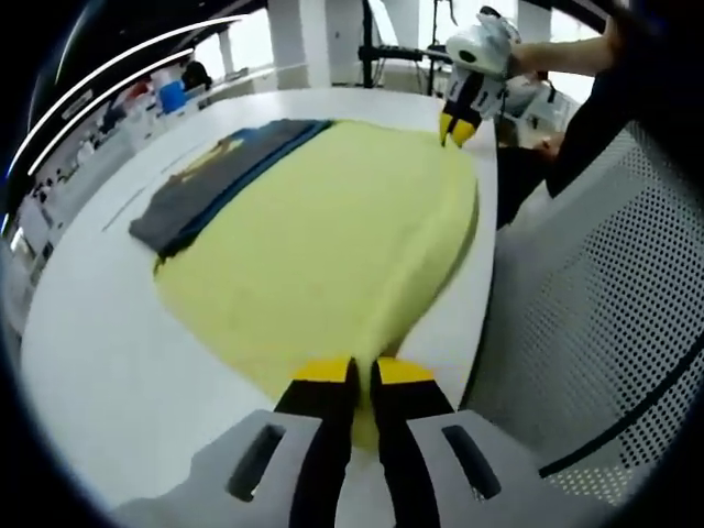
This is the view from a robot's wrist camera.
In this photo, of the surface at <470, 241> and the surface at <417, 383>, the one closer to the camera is the surface at <417, 383>.
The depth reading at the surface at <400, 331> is 0.14 meters.
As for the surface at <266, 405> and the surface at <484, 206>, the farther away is the surface at <484, 206>.
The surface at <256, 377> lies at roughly 0.12 meters from the camera.
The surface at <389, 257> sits 0.17 meters from the camera.
